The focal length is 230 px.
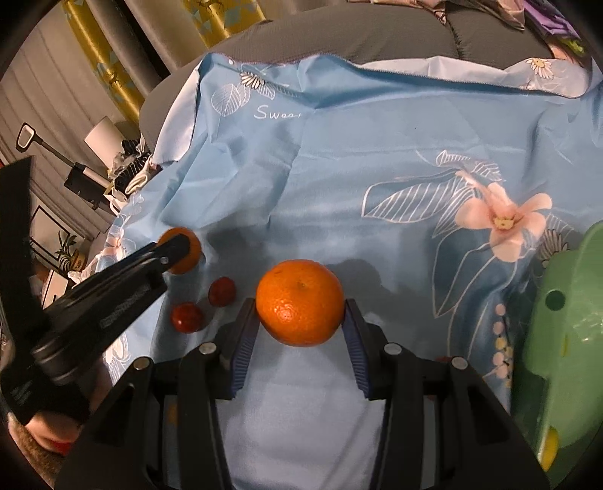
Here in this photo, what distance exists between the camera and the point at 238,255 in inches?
8.85

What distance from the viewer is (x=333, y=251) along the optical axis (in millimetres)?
193

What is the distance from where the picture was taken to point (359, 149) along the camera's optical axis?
0.827 ft

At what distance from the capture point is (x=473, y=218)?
13.3cm

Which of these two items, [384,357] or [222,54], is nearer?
[384,357]

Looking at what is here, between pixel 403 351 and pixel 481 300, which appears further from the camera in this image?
pixel 481 300

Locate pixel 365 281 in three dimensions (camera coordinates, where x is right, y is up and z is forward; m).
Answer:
(0.048, -0.027, 0.172)

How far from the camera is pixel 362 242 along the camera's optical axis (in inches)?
7.30

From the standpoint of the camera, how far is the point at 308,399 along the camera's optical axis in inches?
5.46

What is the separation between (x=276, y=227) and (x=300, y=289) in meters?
0.111

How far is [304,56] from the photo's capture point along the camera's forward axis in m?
0.291

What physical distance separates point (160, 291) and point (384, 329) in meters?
0.142

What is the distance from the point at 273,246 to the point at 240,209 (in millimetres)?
52

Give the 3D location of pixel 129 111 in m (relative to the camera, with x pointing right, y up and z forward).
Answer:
(-0.828, 0.646, 0.722)

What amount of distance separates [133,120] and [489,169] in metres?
1.308

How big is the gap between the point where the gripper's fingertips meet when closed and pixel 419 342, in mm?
84

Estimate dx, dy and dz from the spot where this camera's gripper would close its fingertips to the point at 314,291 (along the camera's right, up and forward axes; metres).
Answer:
(0.004, 0.017, -0.029)

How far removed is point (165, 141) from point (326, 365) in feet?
1.801

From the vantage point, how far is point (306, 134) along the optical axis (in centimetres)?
30.9

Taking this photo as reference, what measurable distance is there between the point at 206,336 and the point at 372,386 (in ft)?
0.583

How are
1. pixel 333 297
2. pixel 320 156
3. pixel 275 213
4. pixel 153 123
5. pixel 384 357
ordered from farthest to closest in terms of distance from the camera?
pixel 153 123
pixel 320 156
pixel 275 213
pixel 333 297
pixel 384 357

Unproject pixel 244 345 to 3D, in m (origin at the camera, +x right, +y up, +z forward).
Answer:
(-0.023, -0.039, 0.083)

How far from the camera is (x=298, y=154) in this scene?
28.2cm

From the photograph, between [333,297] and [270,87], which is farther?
[270,87]

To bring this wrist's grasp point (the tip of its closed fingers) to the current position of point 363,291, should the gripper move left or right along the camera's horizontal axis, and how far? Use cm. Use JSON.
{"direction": "right", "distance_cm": 4.4}

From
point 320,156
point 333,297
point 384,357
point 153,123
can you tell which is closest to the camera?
point 384,357

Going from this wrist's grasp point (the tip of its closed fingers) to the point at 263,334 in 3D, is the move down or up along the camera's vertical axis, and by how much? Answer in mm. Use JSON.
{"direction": "down", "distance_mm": 35}
